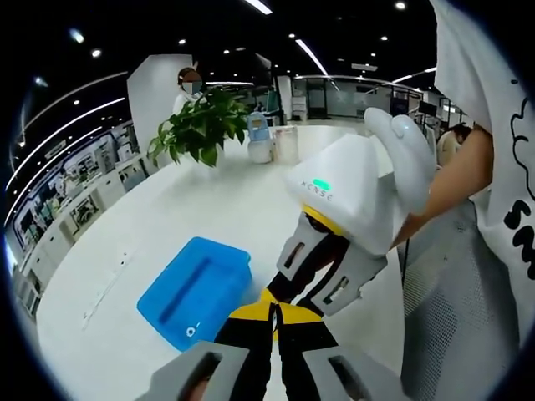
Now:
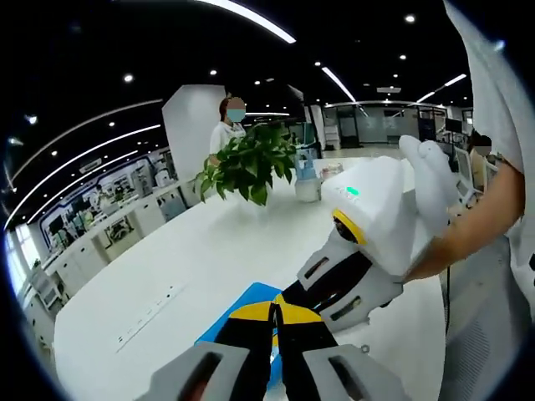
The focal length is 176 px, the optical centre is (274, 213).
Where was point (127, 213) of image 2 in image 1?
[90, 192]
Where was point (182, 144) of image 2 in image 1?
[145, 116]
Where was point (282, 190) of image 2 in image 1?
[234, 152]
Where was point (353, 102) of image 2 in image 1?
[324, 75]
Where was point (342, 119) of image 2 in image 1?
[311, 91]
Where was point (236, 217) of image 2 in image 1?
[190, 181]
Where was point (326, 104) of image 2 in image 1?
[296, 76]
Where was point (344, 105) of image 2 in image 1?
[315, 78]
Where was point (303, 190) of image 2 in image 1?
[255, 151]
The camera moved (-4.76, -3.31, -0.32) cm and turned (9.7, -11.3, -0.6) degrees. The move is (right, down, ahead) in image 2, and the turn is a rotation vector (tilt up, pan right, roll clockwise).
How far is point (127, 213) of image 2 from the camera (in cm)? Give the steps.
Match in image 1: (90, 192)
Lens distortion: too large to triangulate
Estimated depth ≈ 151.1 cm
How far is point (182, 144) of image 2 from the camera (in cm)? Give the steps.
Match in image 1: (145, 116)
Lens distortion: too large to triangulate
Estimated depth ≈ 215.0 cm
